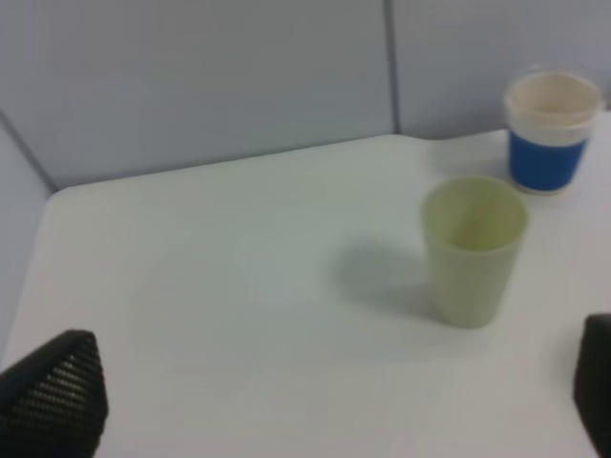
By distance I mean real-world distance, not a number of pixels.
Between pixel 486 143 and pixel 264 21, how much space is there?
0.256 metres

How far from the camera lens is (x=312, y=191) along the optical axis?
0.575 metres

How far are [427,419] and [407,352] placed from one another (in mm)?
53

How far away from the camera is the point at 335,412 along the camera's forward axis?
0.409 metres

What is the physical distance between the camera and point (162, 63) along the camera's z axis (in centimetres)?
54.7

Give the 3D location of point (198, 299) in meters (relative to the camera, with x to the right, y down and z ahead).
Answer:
(-0.096, 0.057, 0.493)

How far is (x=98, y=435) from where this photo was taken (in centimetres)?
12.2

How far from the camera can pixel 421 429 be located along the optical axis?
15.51 inches

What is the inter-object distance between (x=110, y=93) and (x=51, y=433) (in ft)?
1.683

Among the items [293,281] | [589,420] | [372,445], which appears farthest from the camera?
[293,281]

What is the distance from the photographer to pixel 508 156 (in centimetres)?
58.6

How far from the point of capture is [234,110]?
23.33 inches

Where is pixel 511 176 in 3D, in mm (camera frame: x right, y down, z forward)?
(189, -53, 550)

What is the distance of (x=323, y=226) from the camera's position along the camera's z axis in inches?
21.10

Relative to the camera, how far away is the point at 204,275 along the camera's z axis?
51.1 centimetres

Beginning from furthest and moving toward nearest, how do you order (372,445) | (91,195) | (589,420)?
1. (91,195)
2. (372,445)
3. (589,420)

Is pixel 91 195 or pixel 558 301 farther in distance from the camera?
pixel 91 195

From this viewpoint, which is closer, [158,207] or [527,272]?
[527,272]

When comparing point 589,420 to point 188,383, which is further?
point 188,383

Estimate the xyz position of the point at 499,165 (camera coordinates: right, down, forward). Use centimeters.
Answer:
(18.7, -6.6, 57.5)

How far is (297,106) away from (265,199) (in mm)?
105

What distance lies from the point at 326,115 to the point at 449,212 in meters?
0.245

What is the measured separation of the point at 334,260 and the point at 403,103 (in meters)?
0.206
